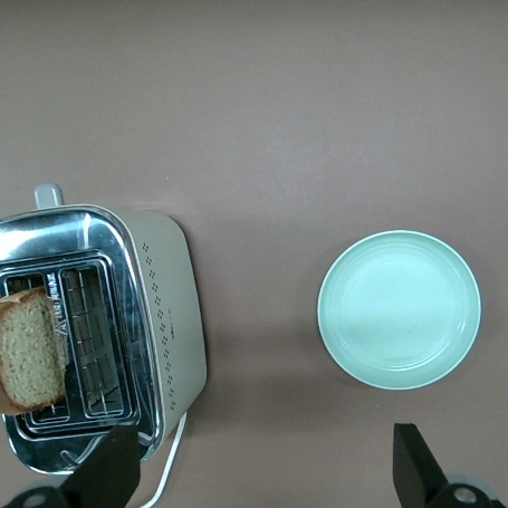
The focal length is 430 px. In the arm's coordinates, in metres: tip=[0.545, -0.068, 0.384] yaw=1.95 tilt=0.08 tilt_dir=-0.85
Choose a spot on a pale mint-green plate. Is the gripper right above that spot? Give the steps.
Pale mint-green plate: at (399, 297)
Going straight down, the gripper lands at: (309, 282)
Offset right in the picture: about 0.113 m
Offset up in the picture: about -0.019 m
Picture right, in the arm's axes = (cos(yaw), sin(yaw)) = (cos(1.95), sin(1.95)) = (-0.370, 0.929)
Picture up, in the arm's axes = (-sin(yaw), cos(yaw)) = (-0.929, -0.370)
Move = offset right * picture right + offset up * picture up = 0.113 * (-0.370, 0.929) + (-0.019) * (-0.929, -0.370) = (-0.024, 0.112) m
Target = tip + move = (0.545, -0.068) + (-0.024, 0.112) = (0.521, 0.044) m
Length of the move = sqrt((-0.024)^2 + 0.112^2) = 0.115 m
Lined up (within 0.02 m)? 0.115 >= 0.02, so no
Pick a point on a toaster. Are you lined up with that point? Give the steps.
Toaster: at (114, 269)
Going straight down, the gripper lands at: (309, 282)
Offset right in the picture: about -0.165 m
Offset up in the picture: about 0.041 m
Picture right, in the arm's axes = (cos(yaw), sin(yaw)) = (cos(1.95), sin(1.95)) = (-0.370, 0.929)
Picture up, in the arm's axes = (-sin(yaw), cos(yaw)) = (-0.929, -0.370)
Move = offset right * picture right + offset up * picture up = -0.165 * (-0.370, 0.929) + 0.041 * (-0.929, -0.370) = (0.023, -0.168) m
Target = tip + move = (0.545, -0.068) + (0.023, -0.168) = (0.568, -0.236) m
Length of the move = sqrt(0.023^2 + (-0.168)^2) = 0.170 m
Lined up (within 0.02 m)? 0.170 >= 0.02, so no
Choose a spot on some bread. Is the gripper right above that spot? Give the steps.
Bread: at (19, 364)
Going straight down, the gripper lands at: (309, 282)
Offset right in the picture: about -0.240 m
Offset up in the picture: about -0.037 m
Picture right, in the arm's axes = (cos(yaw), sin(yaw)) = (cos(1.95), sin(1.95)) = (-0.370, 0.929)
Picture up, in the arm's axes = (-sin(yaw), cos(yaw)) = (-0.929, -0.370)
Move = offset right * picture right + offset up * picture up = -0.240 * (-0.370, 0.929) + (-0.037) * (-0.929, -0.370) = (0.123, -0.209) m
Target = tip + move = (0.545, -0.068) + (0.123, -0.209) = (0.668, -0.277) m
Length of the move = sqrt(0.123^2 + (-0.209)^2) = 0.243 m
Lined up (within 0.02 m)? 0.243 >= 0.02, so no
